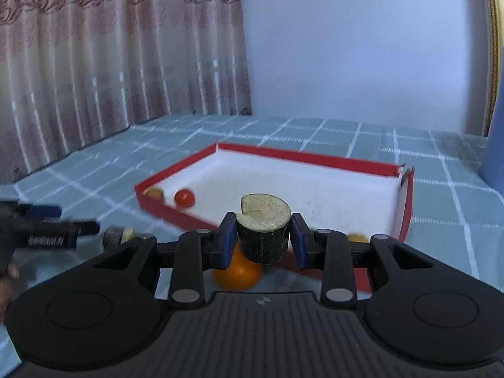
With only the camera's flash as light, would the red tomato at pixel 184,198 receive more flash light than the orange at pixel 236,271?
No
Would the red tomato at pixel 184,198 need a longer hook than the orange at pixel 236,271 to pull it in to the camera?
Yes
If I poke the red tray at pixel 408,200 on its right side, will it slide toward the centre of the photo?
Yes
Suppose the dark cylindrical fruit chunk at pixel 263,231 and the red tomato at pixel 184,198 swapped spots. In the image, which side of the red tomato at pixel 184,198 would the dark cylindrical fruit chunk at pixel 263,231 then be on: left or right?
Left
